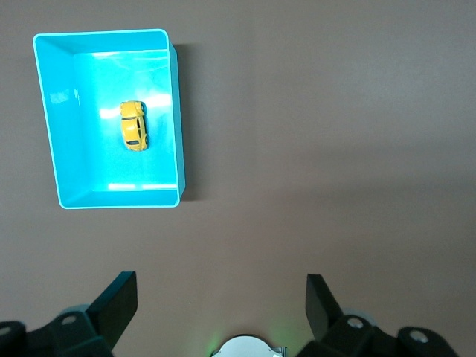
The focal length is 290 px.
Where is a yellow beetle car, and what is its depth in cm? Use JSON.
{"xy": [132, 111], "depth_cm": 59.5}
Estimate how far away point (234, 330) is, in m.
0.723
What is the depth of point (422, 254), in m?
0.672
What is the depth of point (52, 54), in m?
0.542
